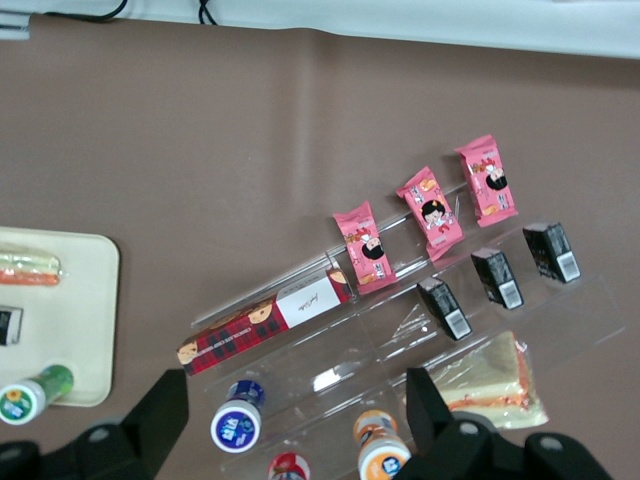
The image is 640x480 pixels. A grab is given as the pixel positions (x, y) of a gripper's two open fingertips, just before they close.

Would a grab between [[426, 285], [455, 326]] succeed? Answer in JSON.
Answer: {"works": false, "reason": "too_narrow"}

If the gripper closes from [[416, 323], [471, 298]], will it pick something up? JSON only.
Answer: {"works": true}

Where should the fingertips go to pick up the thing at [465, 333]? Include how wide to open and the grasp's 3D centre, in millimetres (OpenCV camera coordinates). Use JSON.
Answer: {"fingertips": [[424, 318], [459, 297]], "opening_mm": 52, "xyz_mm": [152, 87, 495]}

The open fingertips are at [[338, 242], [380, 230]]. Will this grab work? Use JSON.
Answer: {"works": true}

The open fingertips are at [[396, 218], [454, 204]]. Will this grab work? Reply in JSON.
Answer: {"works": true}

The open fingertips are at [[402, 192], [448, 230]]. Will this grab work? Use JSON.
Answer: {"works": false, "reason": "too_narrow"}

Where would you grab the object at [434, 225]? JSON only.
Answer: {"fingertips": [[403, 232], [453, 199]]}

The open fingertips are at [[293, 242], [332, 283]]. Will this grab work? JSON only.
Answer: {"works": false, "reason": "finger_hits_object"}

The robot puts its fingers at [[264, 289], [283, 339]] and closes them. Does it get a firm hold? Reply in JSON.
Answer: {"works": true}

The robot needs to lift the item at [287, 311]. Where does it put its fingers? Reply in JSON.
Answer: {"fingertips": [[256, 297], [277, 339]]}

